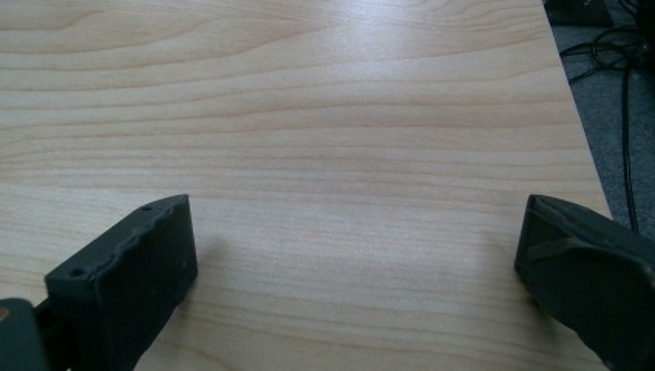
Query: Depth of the spot at pixel 274,291 from the viewer?
Result: Somewhere near 94mm.
Query: If I drew a straight line from the spot at pixel 549,93 to the spot at pixel 274,291, how long would it be?
Result: Close to 122mm.
Query: Give me the range from the camera to the spot at pixel 170,339.
Result: The depth is 88mm.
Query: how far away is the spot at pixel 510,105 from the camera in this shot
Result: It's about 123mm away.
Query: Any idea how far the spot at pixel 386,146 is from the spot at pixel 166,64?
Result: It comes to 93mm.
Query: distance from camera to the spot at pixel 166,64?
Result: Around 133mm.
Query: depth from camera for the spot at pixel 386,146
Result: Looks like 115mm.
